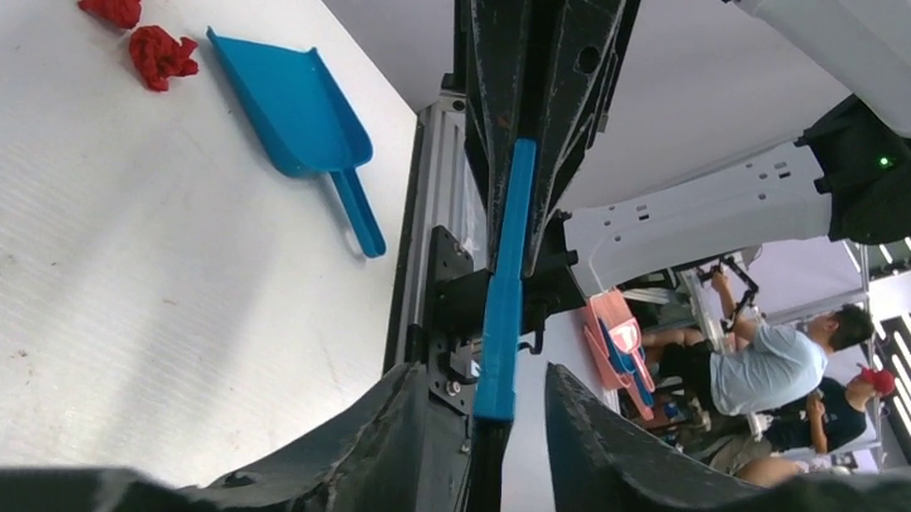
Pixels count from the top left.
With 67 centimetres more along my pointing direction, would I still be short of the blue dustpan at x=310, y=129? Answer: no
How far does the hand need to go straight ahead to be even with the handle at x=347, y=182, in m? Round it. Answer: About 0.27 metres.
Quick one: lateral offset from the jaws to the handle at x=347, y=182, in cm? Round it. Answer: Best guess: 12 centimetres left.
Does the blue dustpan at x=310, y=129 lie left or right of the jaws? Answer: My answer: left.
